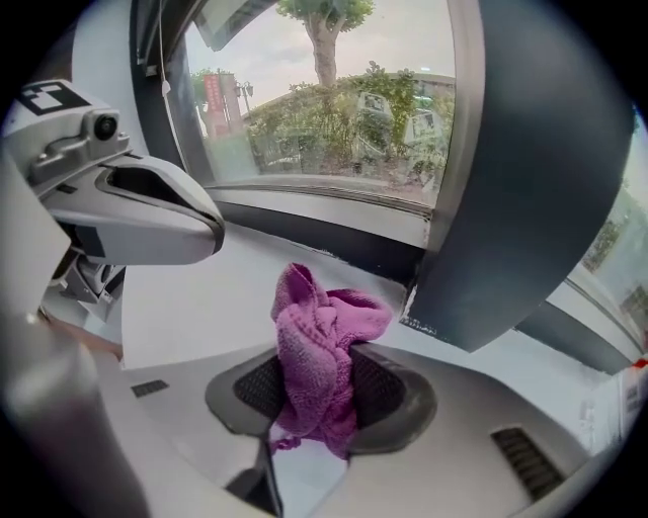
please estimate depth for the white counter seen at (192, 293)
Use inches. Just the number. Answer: 7.0
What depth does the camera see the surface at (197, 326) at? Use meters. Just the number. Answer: 0.141
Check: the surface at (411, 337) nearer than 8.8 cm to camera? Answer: no
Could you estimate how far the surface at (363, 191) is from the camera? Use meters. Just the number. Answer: 0.203
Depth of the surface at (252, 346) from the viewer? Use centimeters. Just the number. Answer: 12.4
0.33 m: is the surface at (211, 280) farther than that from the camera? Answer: no
